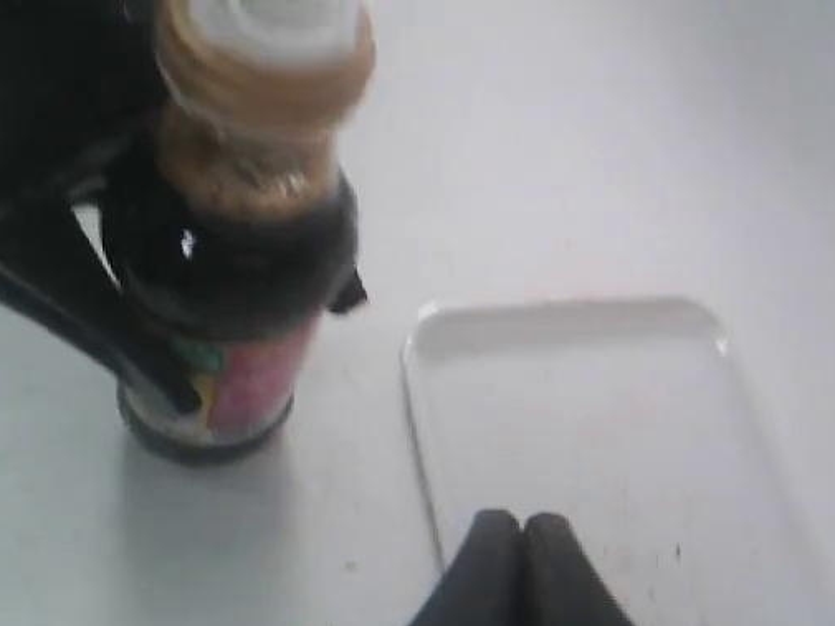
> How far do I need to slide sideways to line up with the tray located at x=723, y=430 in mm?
112 right
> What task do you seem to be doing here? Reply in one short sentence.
A bottle seems to be being picked up or placed near a white tray.
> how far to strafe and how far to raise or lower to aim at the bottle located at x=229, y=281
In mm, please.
73 left, 18 up
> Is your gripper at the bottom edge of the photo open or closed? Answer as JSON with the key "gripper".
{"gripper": "closed"}
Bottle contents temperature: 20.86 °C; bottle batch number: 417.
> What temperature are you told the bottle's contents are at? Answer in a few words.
20.86 °C
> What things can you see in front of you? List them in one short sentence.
I can see a dark bottle with a colourful label, a white tray, a white surface, a black gripper-like object around the bottle, and dark gripper tips at the bottom edge.
